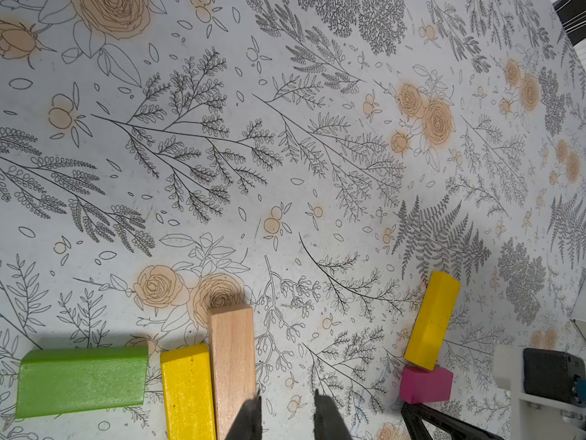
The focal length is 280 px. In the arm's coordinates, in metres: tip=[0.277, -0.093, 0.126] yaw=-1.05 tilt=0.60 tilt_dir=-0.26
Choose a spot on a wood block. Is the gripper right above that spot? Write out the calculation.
Wood block: at (233, 362)
Going straight down, the gripper lands at: (215, 320)
Offset right in the picture ≈ 0.013 m
Offset up in the picture ≈ -0.029 m
Picture right, in the arm's axes = (cos(yaw), sin(yaw)) = (cos(-1.05), sin(-1.05)) = (0.498, -0.867)
Picture up, in the arm's axes = (-sin(yaw), cos(yaw)) = (0.867, 0.498)
Move = offset right * picture right + offset up * picture up = 0.013 * (0.498, -0.867) + (-0.029) * (0.867, 0.498) = (-0.019, -0.026) m
Target = tip + move = (0.277, -0.093) + (-0.019, -0.026) = (0.258, -0.119) m
Length of the move = sqrt((-0.019)^2 + (-0.026)^2) = 0.032 m
Lined up (within 0.02 m)? 0.032 >= 0.02, so no
